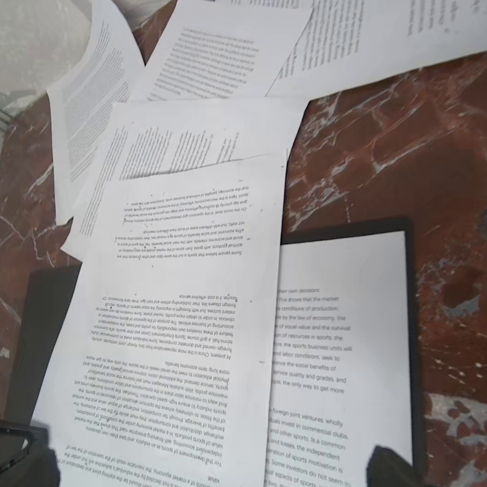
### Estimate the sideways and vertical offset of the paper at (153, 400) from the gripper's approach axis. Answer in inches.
Move 1.9 inches left and 5.2 inches down.

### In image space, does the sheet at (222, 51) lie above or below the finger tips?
In the photo, the sheet at (222, 51) is above the finger tips.

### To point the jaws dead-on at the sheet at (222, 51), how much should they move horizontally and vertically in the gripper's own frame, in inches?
Go 0.8 inches right and 5.7 inches up.

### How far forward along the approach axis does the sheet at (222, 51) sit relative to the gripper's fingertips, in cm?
35.7 centimetres forward.

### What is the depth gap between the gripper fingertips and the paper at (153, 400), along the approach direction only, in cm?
15.2 centimetres from the fingertips.

